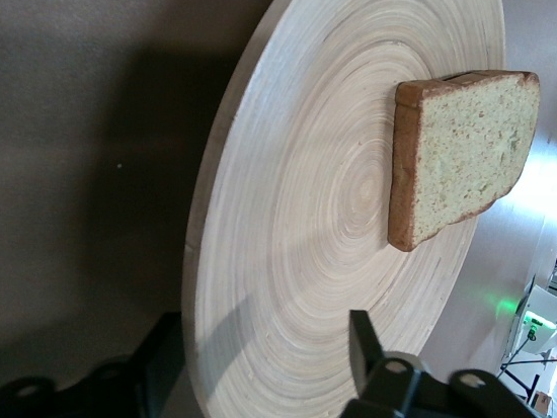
Break down the path from the hand to the bread near 465,124 into its three gripper-frame parts. Report lengths in centimeters. Return JSON. Positive means left and down and forward. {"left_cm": -12.6, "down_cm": -9.0, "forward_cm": 10.6}
